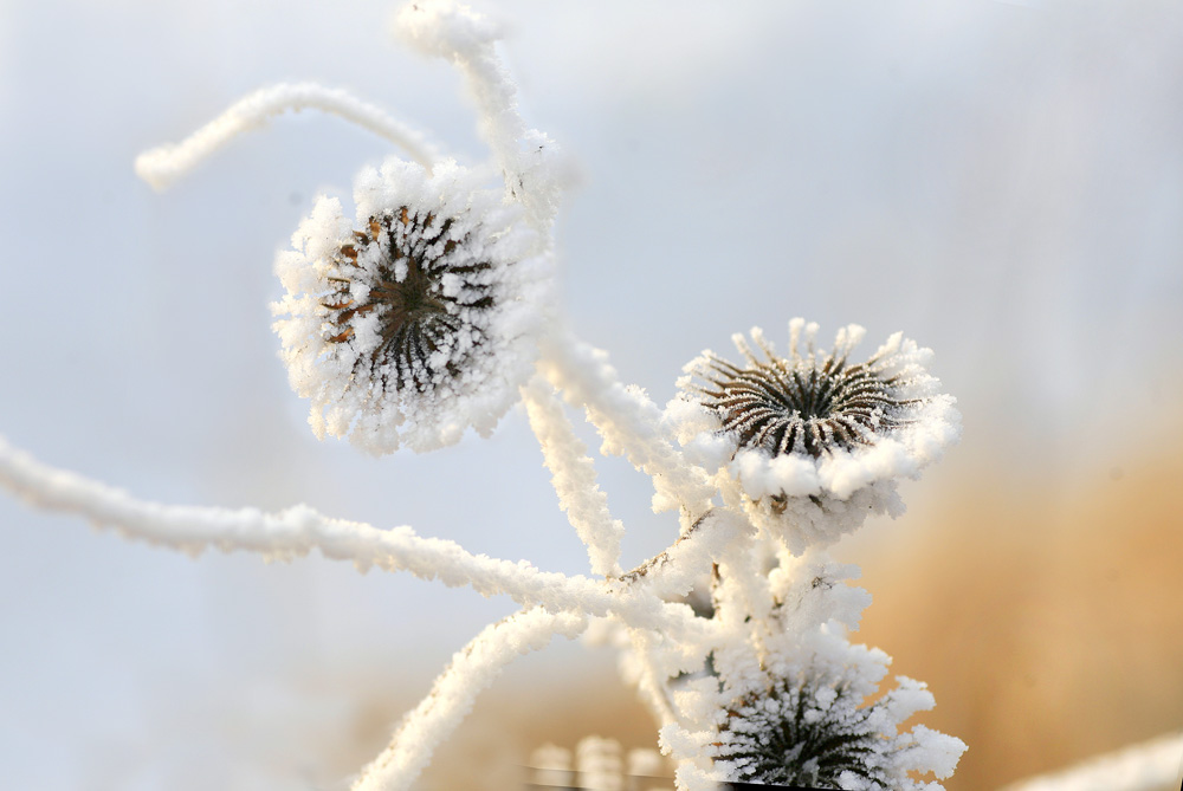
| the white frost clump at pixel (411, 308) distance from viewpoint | 2.9 inches |
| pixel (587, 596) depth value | 3.2 inches |
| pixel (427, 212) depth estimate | 2.9 inches |
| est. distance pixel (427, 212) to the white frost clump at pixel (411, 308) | 0.3 inches |
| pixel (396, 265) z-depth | 2.9 inches |
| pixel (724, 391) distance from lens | 3.4 inches |
